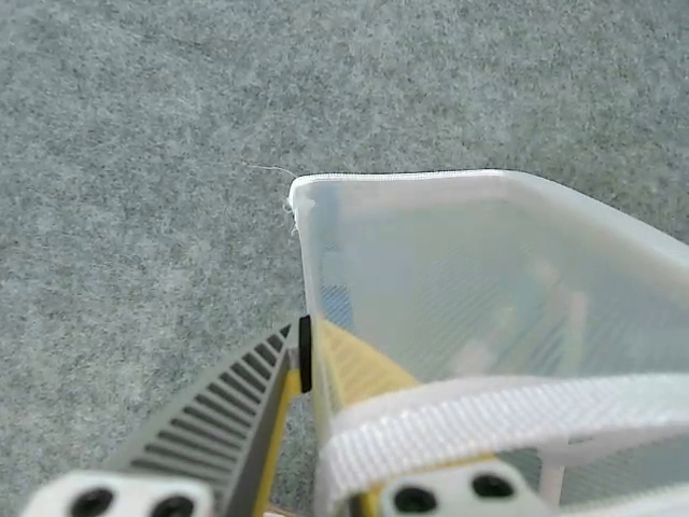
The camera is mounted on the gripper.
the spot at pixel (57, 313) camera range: 247 mm.
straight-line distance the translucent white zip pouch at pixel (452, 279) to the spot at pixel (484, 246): 21 mm.
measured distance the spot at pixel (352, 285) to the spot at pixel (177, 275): 100 mm.
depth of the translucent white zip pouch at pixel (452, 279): 211 mm.
